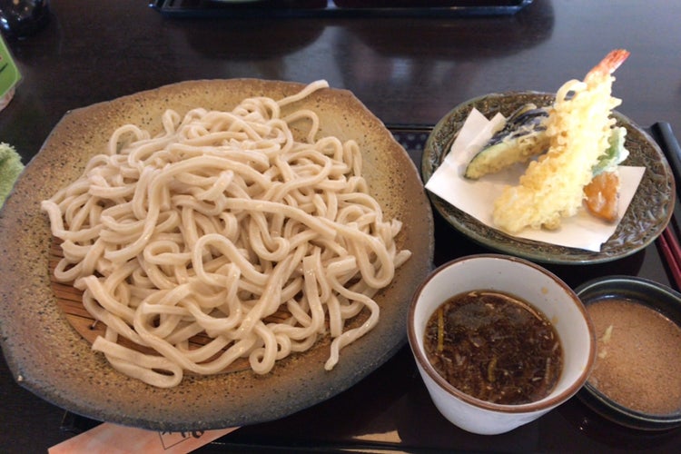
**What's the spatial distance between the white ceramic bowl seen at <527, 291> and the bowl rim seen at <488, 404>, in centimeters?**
7.4 cm

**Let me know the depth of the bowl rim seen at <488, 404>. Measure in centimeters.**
28.5 cm

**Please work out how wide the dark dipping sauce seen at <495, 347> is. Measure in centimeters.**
7.1 cm

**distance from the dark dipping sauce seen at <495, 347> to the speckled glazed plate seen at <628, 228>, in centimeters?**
14.6 cm

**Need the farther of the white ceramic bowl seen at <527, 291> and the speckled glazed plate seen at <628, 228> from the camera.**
the speckled glazed plate

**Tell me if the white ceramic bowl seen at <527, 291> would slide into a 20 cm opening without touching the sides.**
yep

